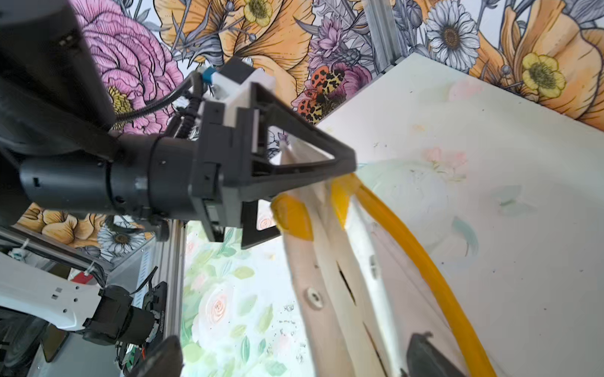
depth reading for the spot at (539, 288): 26.7 cm
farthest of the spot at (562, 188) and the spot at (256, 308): the spot at (256, 308)
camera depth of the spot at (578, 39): 29.2 cm
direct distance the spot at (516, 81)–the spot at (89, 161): 53.0 cm
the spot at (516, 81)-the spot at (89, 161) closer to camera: the spot at (89, 161)
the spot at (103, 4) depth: 45.4 cm
